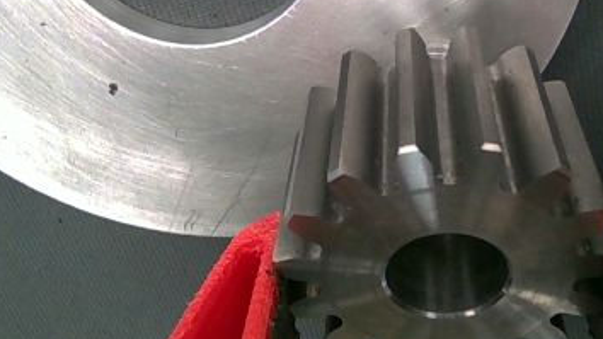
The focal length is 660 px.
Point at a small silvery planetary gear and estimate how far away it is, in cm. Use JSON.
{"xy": [445, 229], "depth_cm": 7.6}
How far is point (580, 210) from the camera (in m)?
0.075
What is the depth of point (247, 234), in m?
0.084
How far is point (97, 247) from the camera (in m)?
0.144
